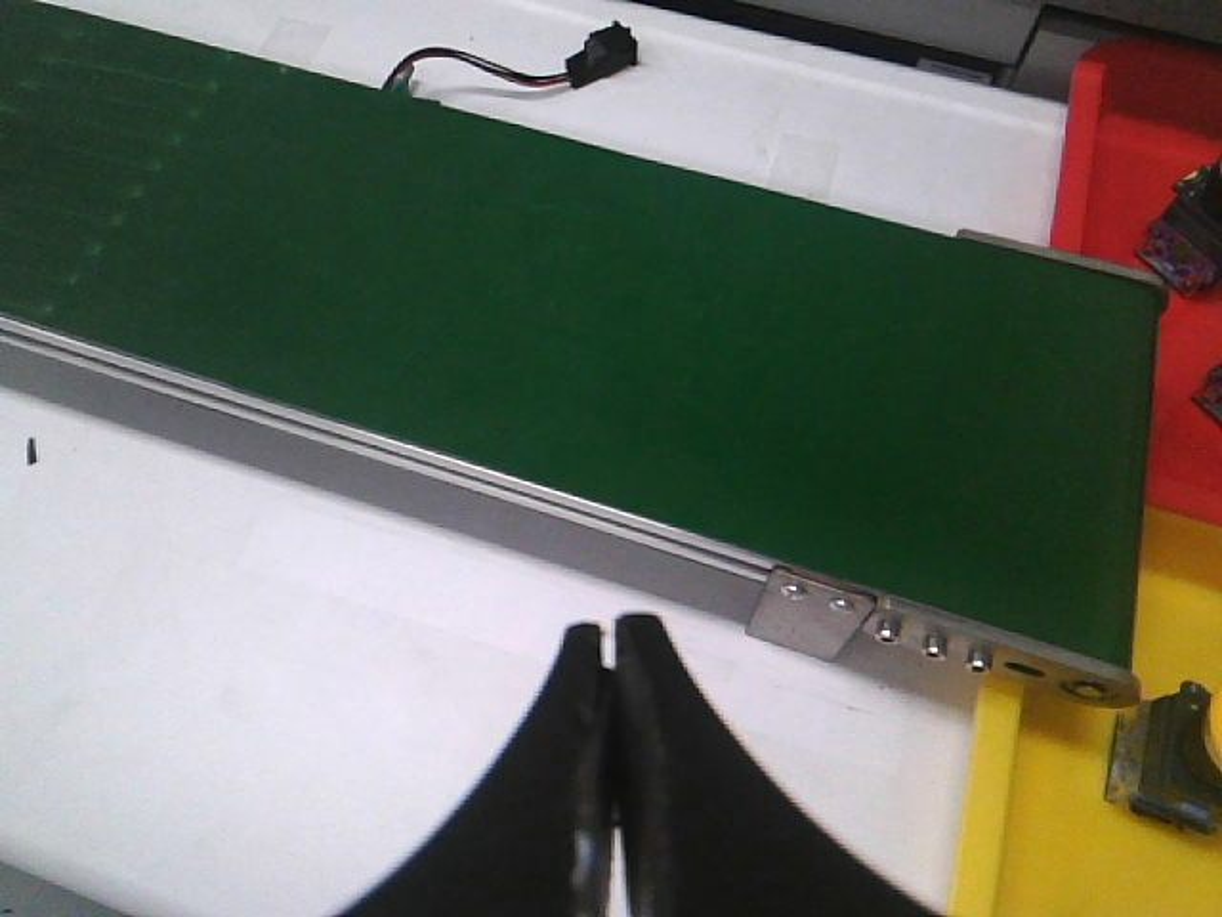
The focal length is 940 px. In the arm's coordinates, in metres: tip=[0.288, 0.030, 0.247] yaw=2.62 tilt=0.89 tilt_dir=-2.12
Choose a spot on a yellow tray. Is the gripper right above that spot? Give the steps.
Yellow tray: pixel (1045, 849)
Going straight down, the gripper lands at: (614, 861)
Error right in the image ≈ 0.147 m
Error up in the image ≈ 0.009 m
Image right, in the arm's axes = (cos(yaw), sin(yaw)) = (cos(2.62), sin(2.62)) = (-0.867, 0.498)
Image up, in the arm's axes = (-sin(yaw), cos(yaw)) = (-0.498, -0.867)
Move = error right × image right + error up × image up = 0.147 × (-0.867, 0.498) + 0.009 × (-0.498, -0.867) = (-0.132, 0.065) m
New position = tip + move = (0.288, 0.030) + (-0.132, 0.065) = (0.156, 0.095) m
Distance to move = √((-0.132)² + 0.065²) = 0.147 m
Lined up (within 0.02 m)? 0.147 ≥ 0.02, so no
